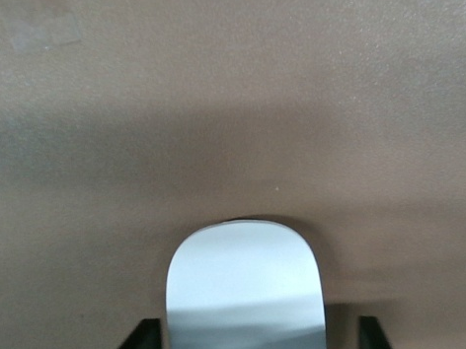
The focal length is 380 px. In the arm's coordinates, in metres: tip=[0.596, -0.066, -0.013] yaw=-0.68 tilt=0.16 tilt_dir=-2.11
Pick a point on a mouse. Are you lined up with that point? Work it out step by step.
Mouse: at (245, 289)
Going straight down, the gripper lands at: (261, 329)
Error right in the image ≈ -0.005 m
Error up in the image ≈ 0.028 m
Image right, in the arm's axes = (cos(yaw), sin(yaw)) = (cos(-0.68), sin(-0.68)) = (0.778, -0.629)
Image up, in the arm's axes = (-sin(yaw), cos(yaw)) = (0.629, 0.778)
Move = error right × image right + error up × image up = -0.005 × (0.778, -0.629) + 0.028 × (0.629, 0.778) = (0.014, 0.025) m
Goal = tip + move = (0.596, -0.066) + (0.014, 0.025) = (0.610, -0.041) m
Length of the move = √(0.014² + 0.025²) = 0.029 m
Lined up (within 0.02 m)? 0.029 ≥ 0.02, so no
